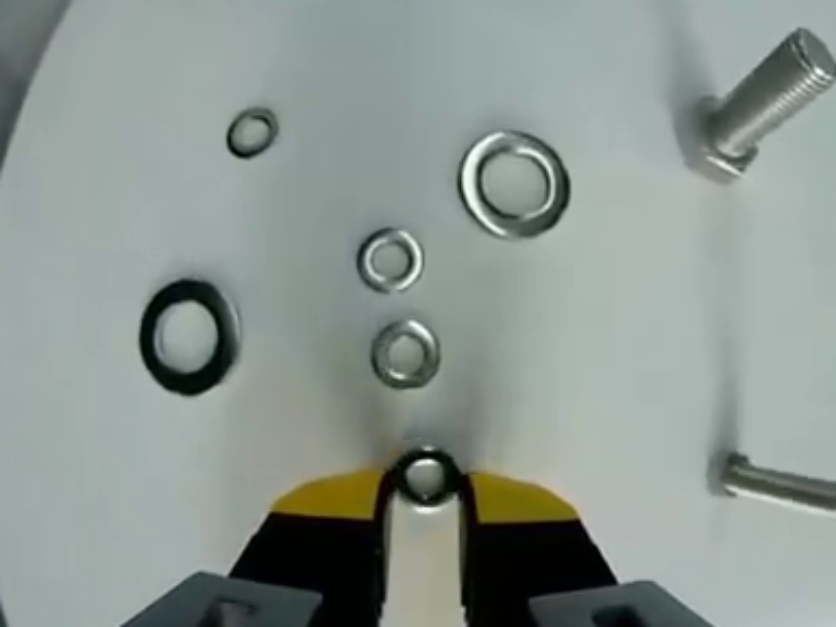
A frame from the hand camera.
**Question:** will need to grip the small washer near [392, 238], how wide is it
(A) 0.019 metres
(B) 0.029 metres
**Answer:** (A) 0.019 metres

